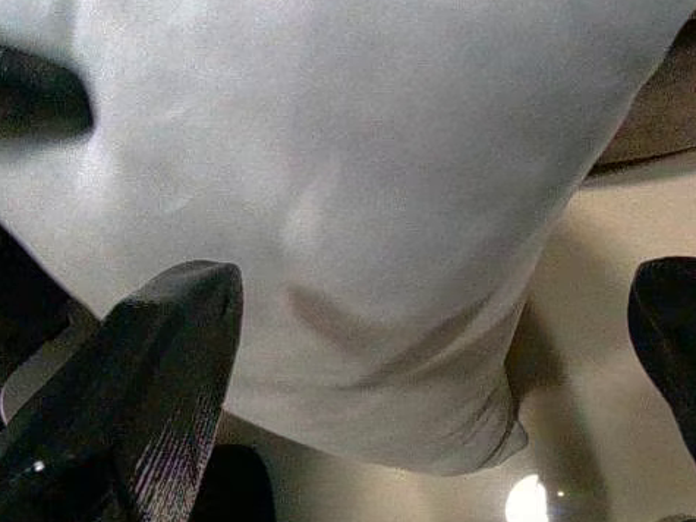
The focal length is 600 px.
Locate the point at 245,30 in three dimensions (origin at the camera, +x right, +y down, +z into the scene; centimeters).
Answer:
(-1.9, -4.2, 10.8)

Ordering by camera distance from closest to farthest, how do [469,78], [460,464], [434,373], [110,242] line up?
[469,78] < [110,242] < [434,373] < [460,464]

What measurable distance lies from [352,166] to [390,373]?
3.80 inches

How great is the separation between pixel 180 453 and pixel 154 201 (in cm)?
7.8

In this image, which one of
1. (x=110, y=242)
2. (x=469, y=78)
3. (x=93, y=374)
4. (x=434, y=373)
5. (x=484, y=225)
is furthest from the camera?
(x=434, y=373)

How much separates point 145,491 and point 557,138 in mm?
78

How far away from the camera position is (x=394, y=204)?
112mm

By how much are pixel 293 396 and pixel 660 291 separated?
0.14 m

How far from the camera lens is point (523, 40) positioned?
84mm

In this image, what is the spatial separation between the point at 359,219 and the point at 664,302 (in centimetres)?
5.6

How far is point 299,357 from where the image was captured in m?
0.17

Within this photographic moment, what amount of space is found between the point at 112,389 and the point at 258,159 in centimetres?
6.4

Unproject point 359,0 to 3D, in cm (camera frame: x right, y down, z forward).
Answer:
(0.2, -4.2, 9.3)

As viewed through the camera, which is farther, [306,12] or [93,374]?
[306,12]

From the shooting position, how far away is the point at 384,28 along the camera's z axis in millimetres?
93

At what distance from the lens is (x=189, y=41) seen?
117 mm

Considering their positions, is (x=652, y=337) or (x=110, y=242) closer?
(x=652, y=337)

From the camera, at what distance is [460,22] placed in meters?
0.09

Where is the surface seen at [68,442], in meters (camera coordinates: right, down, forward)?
(-0.027, 0.017, 0.060)

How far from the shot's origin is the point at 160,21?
0.12m

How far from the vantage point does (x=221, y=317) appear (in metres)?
0.10

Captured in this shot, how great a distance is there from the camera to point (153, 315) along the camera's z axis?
0.253ft

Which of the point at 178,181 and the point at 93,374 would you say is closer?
the point at 93,374
